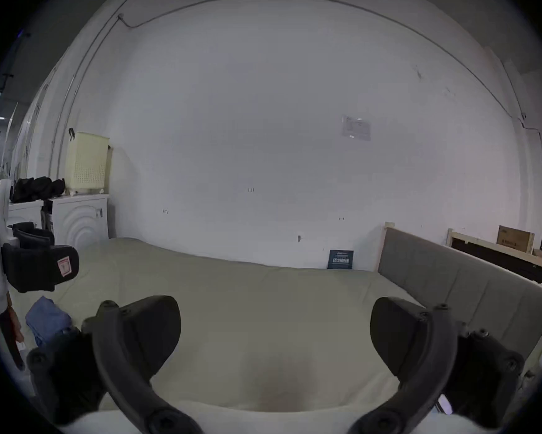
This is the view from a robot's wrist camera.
nearer to lens (pixel (x=182, y=280) / pixel (x=224, y=89)):
Pixel (x=182, y=280)
proximity winner pixel (x=409, y=121) vs pixel (x=277, y=349):
Pixel (x=277, y=349)
depth reading for pixel (x=273, y=255):
1.15 m
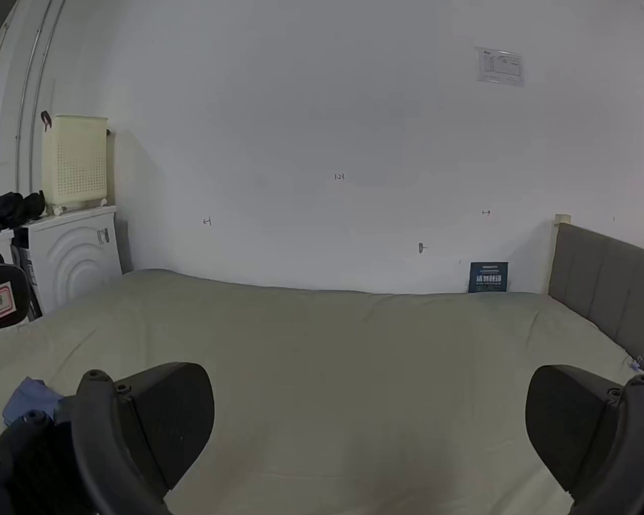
nearer to lens (pixel (x=202, y=352) / pixel (x=301, y=215)):
Pixel (x=202, y=352)
proximity winner pixel (x=342, y=296) vs pixel (x=251, y=275):
Pixel (x=342, y=296)
depth reading for pixel (x=590, y=359):
0.46 m
